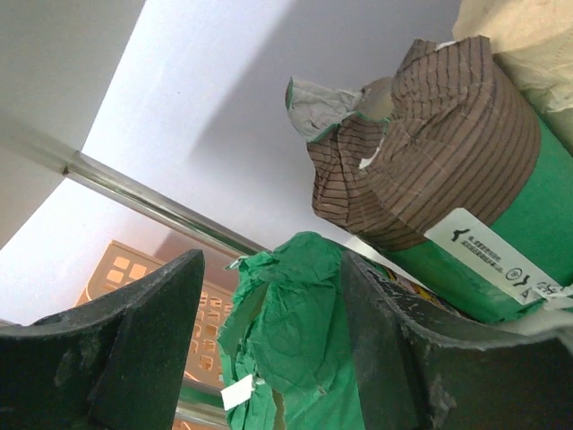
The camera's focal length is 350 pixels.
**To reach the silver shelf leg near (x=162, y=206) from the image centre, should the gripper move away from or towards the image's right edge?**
away from

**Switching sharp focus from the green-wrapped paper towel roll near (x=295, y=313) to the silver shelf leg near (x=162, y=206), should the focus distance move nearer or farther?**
farther

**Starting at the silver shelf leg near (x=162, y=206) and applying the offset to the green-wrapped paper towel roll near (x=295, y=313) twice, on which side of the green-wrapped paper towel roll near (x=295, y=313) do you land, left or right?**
right

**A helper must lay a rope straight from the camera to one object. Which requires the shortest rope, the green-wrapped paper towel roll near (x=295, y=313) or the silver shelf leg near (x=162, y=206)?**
the green-wrapped paper towel roll

